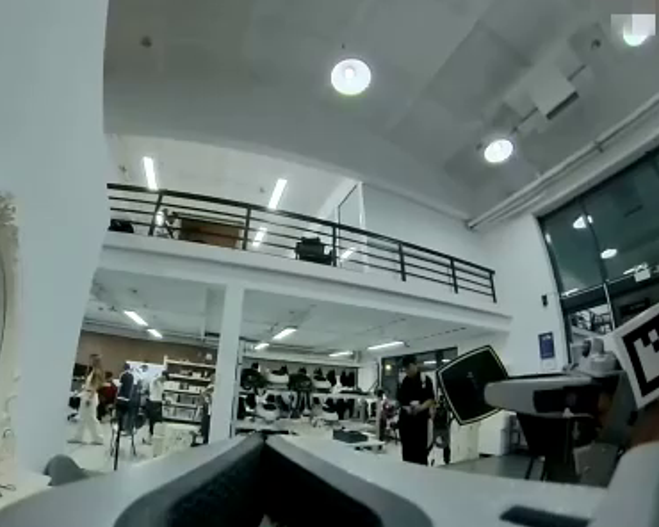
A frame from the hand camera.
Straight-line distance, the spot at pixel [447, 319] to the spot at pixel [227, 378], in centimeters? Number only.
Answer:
366.7
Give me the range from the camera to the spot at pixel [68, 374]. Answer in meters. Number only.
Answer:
0.760
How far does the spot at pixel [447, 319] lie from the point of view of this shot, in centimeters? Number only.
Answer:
451.1
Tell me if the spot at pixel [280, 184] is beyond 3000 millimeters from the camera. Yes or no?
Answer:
Yes
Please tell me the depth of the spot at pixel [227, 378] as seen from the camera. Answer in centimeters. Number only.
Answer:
259.6
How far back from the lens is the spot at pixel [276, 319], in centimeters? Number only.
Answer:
459.9
